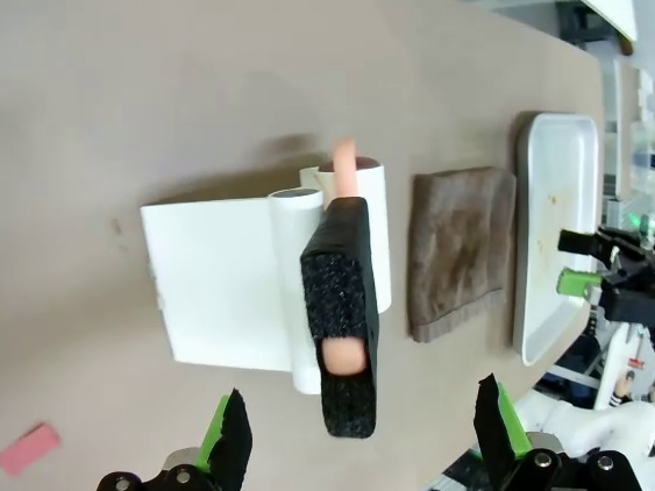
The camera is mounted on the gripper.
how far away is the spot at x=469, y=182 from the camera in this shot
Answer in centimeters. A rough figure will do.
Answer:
40 cm
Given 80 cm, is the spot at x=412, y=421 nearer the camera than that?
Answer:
yes
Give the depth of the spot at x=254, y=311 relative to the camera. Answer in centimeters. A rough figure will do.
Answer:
23 cm
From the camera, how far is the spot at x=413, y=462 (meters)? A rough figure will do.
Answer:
0.47 m
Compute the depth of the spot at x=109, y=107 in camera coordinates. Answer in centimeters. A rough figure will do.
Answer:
21 cm
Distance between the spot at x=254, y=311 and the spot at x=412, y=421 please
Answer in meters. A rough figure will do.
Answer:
0.30 m
